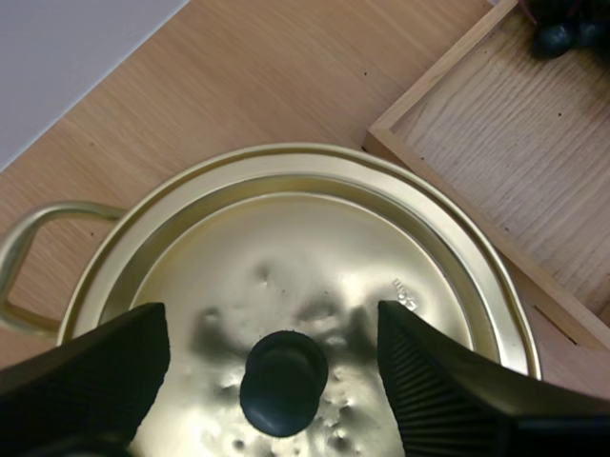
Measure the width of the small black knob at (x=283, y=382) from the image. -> The physical width of the small black knob at (x=283, y=382) comes out to 0.9 in.
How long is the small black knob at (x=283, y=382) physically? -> The physical length of the small black knob at (x=283, y=382) comes to roughly 1.3 in.
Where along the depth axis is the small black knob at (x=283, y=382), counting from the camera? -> Relative to the camera, the small black knob at (x=283, y=382) sits at a depth of 4.1 in.
